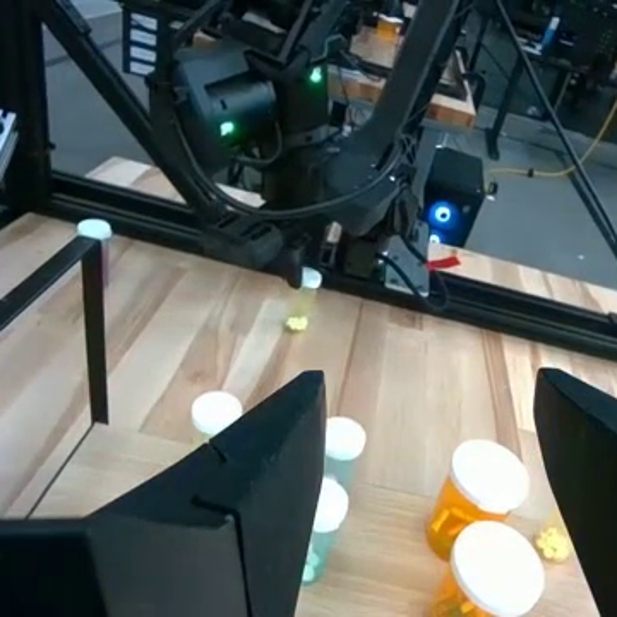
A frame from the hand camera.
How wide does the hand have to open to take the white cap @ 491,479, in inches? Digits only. 1.8
